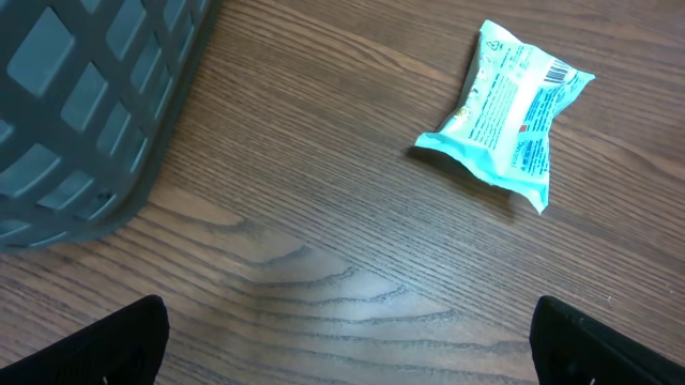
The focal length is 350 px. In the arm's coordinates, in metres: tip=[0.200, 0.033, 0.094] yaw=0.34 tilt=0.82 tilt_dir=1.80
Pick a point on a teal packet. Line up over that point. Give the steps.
Teal packet: pixel (521, 86)
Spot straight below the gripper: (321, 319)
Offset right in the picture ≈ 0.127 m
Offset up in the picture ≈ 0.146 m
Picture right, in the arm's axes = (cos(yaw), sin(yaw)) = (cos(0.34), sin(0.34)) = (0.943, 0.333)
Picture up, in the arm's axes = (-sin(yaw), cos(yaw)) = (-0.333, 0.943)
Move = offset right × picture right + offset up × picture up = 0.127 × (0.943, 0.333) + 0.146 × (-0.333, 0.943) = (0.071, 0.180) m
Target = tip + move = (0.200, 0.033) + (0.071, 0.180) = (0.271, 0.213) m
Distance to move = √(0.071² + 0.180²) = 0.193 m
Lined up before moving (within 0.02 m)? 0.193 ≥ 0.02, so no
